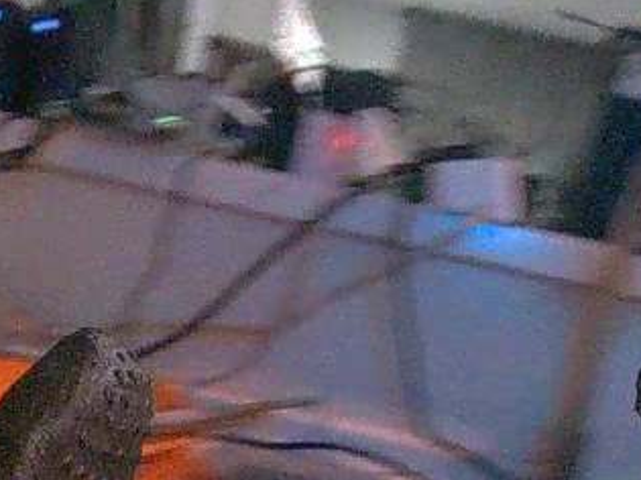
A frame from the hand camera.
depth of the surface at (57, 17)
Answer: That's 76.2 cm.
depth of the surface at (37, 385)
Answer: That's 8.5 cm.
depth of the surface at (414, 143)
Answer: That's 70.9 cm.
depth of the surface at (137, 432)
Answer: That's 9.8 cm.
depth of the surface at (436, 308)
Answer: That's 67.6 cm.
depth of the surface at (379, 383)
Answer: That's 68.8 cm.
